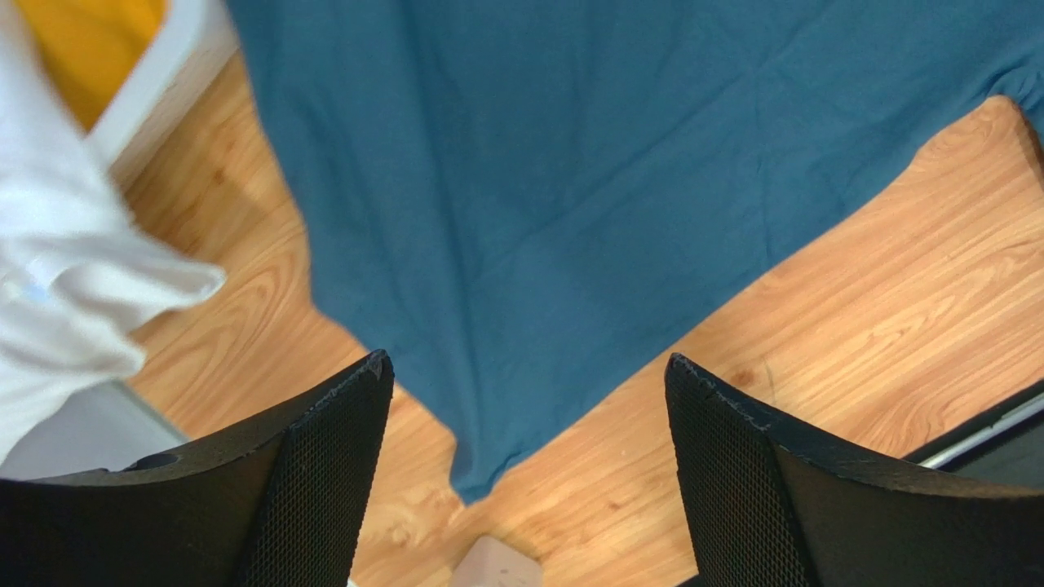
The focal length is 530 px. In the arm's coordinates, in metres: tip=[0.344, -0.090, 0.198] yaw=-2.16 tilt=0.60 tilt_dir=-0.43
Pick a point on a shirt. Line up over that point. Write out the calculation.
Shirt: at (551, 159)
Going straight down, the gripper lands at: (560, 245)
Gap right in the image ≈ -0.007 m
Gap up in the image ≈ 0.052 m
Image right, in the arm's axes = (cos(yaw), sin(yaw)) = (cos(-2.16), sin(-2.16)) = (-0.556, -0.831)
Image up, in the arm's axes = (-sin(yaw), cos(yaw)) = (0.831, -0.556)
Move = gap right · image right + gap up · image up = -0.007 · (-0.556, -0.831) + 0.052 · (0.831, -0.556) = (0.047, -0.023) m
New position = tip + move = (0.344, -0.090) + (0.047, -0.023) = (0.391, -0.113) m
Length of the move = √(0.047² + (-0.023)²) = 0.052 m
Lined up to begin with (within 0.02 m)? 0.052 ≥ 0.02, so no
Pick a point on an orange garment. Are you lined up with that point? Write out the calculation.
Orange garment: at (98, 37)
Going straight down, the gripper lands at: (560, 245)
Gap right in the image ≈ -0.256 m
Gap up in the image ≈ 0.114 m
Image right, in the arm's axes = (cos(yaw), sin(yaw)) = (cos(-2.16), sin(-2.16)) = (-0.556, -0.831)
Image up, in the arm's axes = (-sin(yaw), cos(yaw)) = (0.831, -0.556)
Move = gap right · image right + gap up · image up = -0.256 · (-0.556, -0.831) + 0.114 · (0.831, -0.556) = (0.237, 0.149) m
New position = tip + move = (0.344, -0.090) + (0.237, 0.149) = (0.581, 0.059) m
Length of the move = √(0.237² + 0.149²) = 0.280 m
Lined up (within 0.02 m)? 0.280 ≥ 0.02, so no
